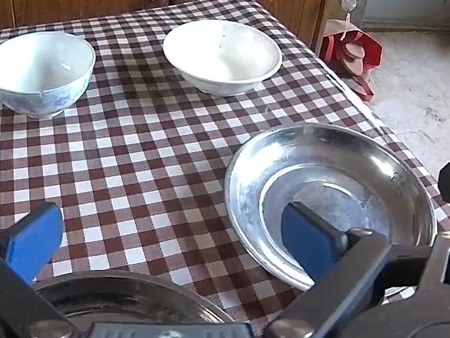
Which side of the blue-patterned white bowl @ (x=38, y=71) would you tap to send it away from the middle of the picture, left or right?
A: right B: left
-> A
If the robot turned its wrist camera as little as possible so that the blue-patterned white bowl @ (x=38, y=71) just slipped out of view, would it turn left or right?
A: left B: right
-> B
